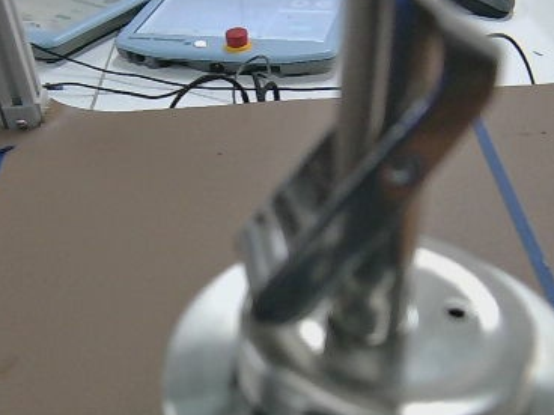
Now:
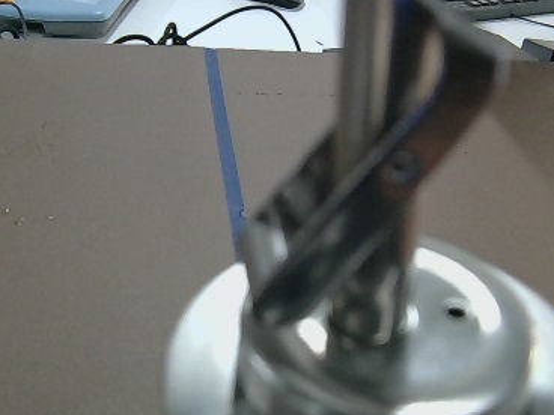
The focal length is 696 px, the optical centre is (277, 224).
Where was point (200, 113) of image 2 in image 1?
[473, 160]
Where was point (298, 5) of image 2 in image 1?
[507, 14]
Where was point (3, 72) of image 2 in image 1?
[290, 135]
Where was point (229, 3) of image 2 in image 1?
hidden
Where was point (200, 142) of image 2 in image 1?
[481, 191]
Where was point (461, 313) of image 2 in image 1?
moved
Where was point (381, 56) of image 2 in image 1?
moved
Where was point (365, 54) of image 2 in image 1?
moved
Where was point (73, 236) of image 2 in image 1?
hidden
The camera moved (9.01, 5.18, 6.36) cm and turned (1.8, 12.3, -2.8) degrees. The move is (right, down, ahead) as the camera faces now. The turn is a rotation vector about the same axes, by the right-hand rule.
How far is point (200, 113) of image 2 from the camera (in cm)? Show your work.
Match in image 1: (473, 160)
Lens distortion: small
Corrected for the turn = (473, 160) rotated by (-1.8, -12.3, 2.8) degrees = (321, 190)
Disparity in x = 321 - 200 = 121 px
Pixels from centre = 321 - 277 = 44 px
Depth = (focal length · move right - pixels from centre · move ahead) / disparity = (696 · 9.01 - 44 · 6.36) / 121 = (6270.96 - 279.84) / 121 = 5991.12 / 121 = 49.5 cm
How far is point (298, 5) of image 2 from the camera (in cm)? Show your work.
Match in image 1: (507, 14)
Lens distortion: small
Corrected for the turn = (507, 14) rotated by (-1.8, -12.3, 2.8) degrees = (358, 54)
Disparity in x = 358 - 298 = 60 px
Pixels from centre = 358 - 277 = 81 px
Depth = (focal length · move right - pixels from centre · move ahead) / disparity = (696 · 9.01 - 81 · 6.36) / 60 = (6270.96 - 515.16) / 60 = 5755.8 / 60 = 95.9 cm
